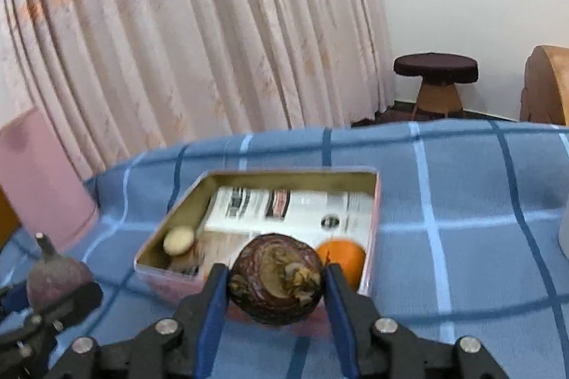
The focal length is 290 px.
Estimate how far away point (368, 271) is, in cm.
17.9
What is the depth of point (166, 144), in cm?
117.3
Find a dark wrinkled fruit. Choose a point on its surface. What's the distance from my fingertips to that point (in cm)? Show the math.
Where the fingertips would meet: at (276, 278), depth ≈ 12.9 cm
Dark wrinkled fruit: at (276, 275), depth ≈ 11.0 cm
Ahead = object depth − fingertip depth = 11.0 − 12.9 = -1.9 cm
Right of the fingertips ≈ 0.0 cm
Down from the fingertips ≈ -0.7 cm
Distance = √(ahead² + right² + down²) = √((-1.9)² + 0.0² + (-0.7)²) = 2.0 cm
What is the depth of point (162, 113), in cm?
111.0
